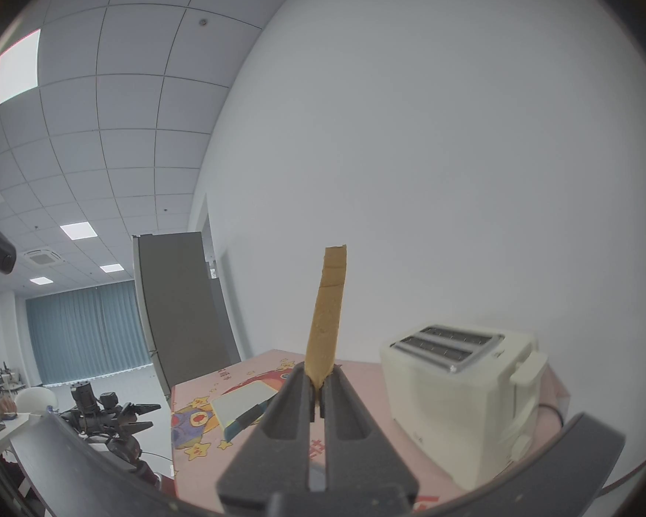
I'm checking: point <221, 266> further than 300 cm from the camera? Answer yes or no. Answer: No.
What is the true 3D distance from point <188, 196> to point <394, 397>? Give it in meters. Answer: 3.236
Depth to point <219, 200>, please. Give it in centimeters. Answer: 147.2
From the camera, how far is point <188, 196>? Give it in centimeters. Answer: 242.0
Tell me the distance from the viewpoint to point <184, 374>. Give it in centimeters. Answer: 90.9
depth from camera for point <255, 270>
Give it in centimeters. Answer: 108.1
